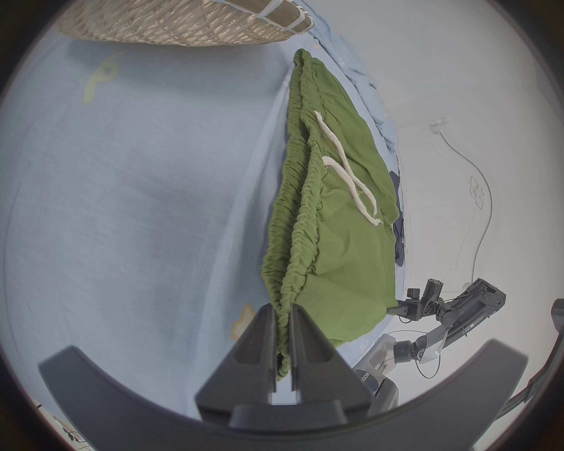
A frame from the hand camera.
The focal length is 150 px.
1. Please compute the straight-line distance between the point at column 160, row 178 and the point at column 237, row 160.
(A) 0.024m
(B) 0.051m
B
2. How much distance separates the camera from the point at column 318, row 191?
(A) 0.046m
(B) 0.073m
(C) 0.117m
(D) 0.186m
C
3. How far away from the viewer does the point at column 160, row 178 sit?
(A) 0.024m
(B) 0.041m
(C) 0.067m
C
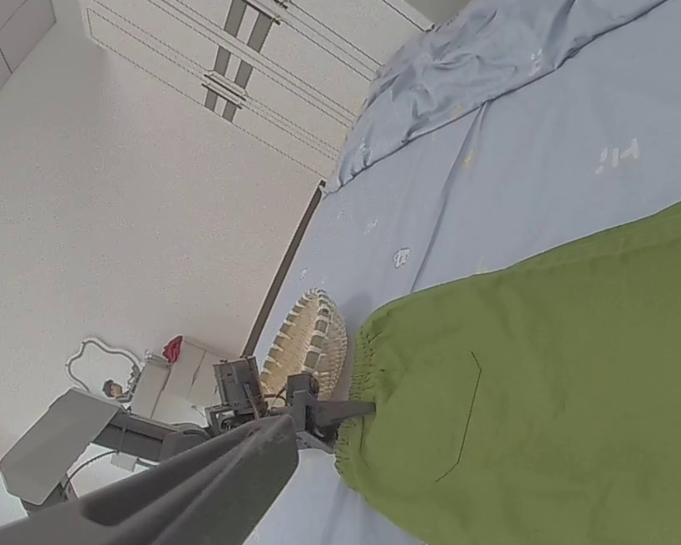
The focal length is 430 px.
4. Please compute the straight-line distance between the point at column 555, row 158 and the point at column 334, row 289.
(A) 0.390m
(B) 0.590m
B
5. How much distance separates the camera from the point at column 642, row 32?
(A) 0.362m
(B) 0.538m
A
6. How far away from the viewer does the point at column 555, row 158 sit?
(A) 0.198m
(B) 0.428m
B
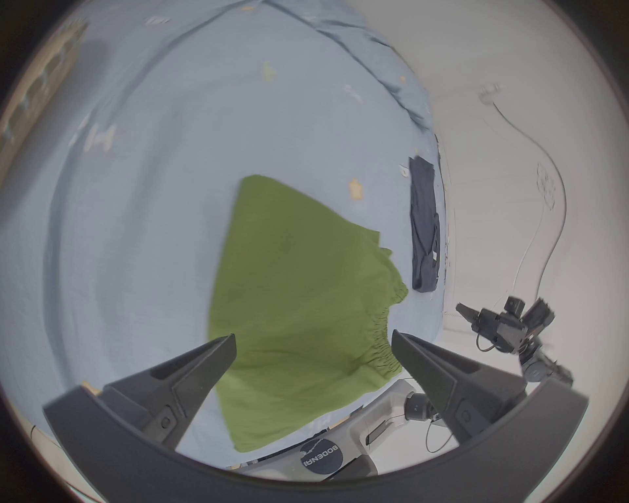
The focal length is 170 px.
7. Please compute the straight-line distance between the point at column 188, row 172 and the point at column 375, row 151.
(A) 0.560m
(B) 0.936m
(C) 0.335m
C
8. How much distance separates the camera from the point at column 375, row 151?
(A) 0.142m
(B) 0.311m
B
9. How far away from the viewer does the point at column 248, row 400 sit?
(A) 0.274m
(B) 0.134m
B
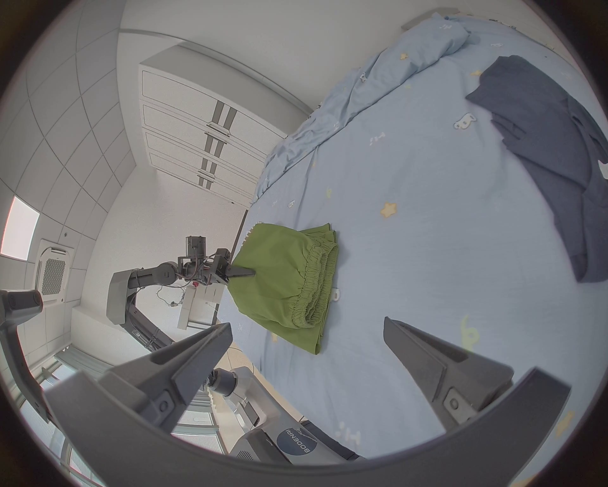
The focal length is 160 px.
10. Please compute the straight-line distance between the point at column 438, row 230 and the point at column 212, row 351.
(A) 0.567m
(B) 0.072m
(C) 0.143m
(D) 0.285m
D
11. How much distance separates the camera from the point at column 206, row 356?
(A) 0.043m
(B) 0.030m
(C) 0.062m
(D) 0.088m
C
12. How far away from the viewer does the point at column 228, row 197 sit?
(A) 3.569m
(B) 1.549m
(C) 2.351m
C
